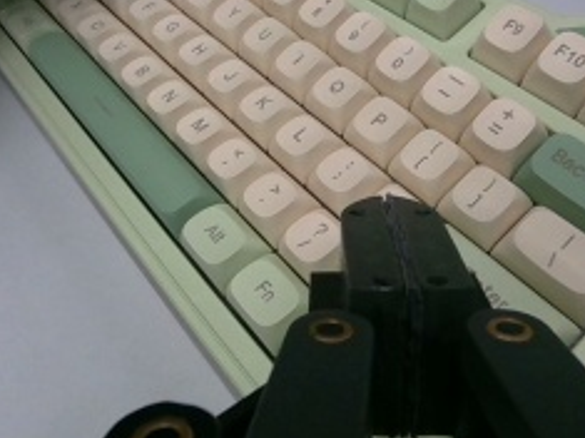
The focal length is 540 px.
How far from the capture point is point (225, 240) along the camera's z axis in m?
0.150

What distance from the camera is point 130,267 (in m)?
0.187

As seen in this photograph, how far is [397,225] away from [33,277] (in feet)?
0.489

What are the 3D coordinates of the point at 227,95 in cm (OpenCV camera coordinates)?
(-2.1, -4.0, 17.6)

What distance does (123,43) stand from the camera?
204 millimetres

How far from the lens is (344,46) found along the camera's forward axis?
6.67 inches

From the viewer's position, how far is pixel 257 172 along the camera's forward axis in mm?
158

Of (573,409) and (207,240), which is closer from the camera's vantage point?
(573,409)

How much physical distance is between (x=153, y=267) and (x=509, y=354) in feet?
0.384

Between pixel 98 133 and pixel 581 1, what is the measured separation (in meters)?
0.185

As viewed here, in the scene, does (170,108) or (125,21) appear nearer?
(170,108)

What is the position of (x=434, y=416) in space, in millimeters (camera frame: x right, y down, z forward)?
(20, 28, 75)

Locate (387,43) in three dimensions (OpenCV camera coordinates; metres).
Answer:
(0.030, -0.055, 0.166)

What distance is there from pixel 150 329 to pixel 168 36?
0.104m

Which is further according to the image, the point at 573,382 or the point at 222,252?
the point at 222,252

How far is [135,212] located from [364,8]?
0.330 ft

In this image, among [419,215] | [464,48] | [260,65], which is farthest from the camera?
[260,65]

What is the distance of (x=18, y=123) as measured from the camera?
24.1cm

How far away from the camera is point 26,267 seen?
199mm

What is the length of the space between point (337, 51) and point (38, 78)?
119 millimetres

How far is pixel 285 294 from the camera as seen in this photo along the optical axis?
13.7cm

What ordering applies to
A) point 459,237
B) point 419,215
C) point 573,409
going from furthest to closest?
point 459,237 → point 419,215 → point 573,409

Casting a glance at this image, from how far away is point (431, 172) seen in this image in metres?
0.141
